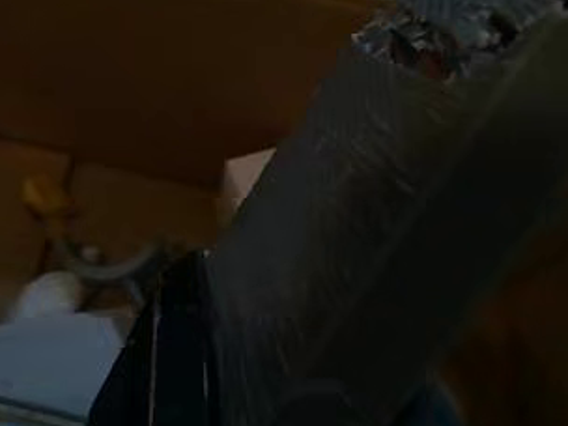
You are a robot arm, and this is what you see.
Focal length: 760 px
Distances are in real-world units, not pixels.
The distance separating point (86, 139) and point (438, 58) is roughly 35.1 centimeters.
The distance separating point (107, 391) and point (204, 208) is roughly 32.8 centimeters.
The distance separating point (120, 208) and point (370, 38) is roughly 34.4 centimeters.
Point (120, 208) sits 39.8 centimeters from the camera.
